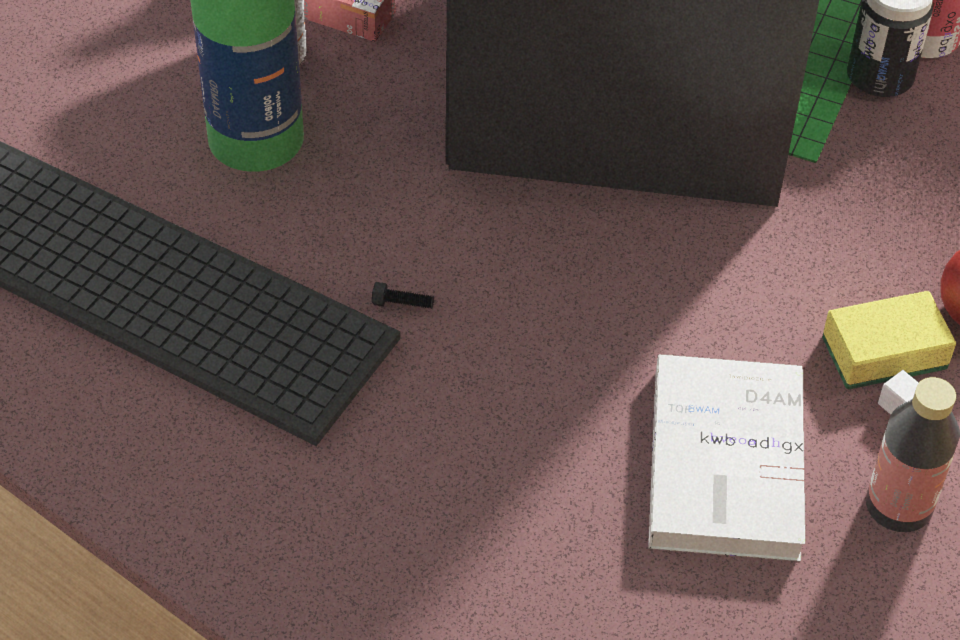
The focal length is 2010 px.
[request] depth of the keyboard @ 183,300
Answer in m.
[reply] 1.70
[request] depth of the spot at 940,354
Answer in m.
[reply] 1.67
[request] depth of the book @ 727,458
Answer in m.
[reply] 1.60
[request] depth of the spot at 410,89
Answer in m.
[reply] 1.89
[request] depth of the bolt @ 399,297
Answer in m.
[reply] 1.72
